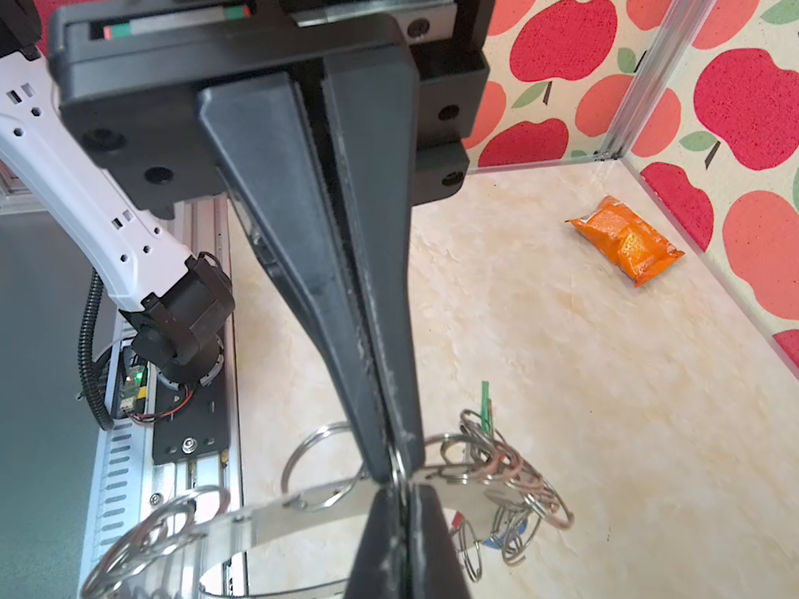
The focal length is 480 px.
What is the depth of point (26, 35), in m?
0.339
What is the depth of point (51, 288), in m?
0.568
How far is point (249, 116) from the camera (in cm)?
9.4
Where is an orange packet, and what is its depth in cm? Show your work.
Location: (615, 228)
Opposite edges: (607, 257), (643, 220)
Size in the image = √((643 − 607)² + (257 − 220)²) = 52 px
Actual size ≈ 7.7 cm
Distance from the camera = focal length × actual size / size in the image = 480 × 7.7 / 52 = 71.1 cm
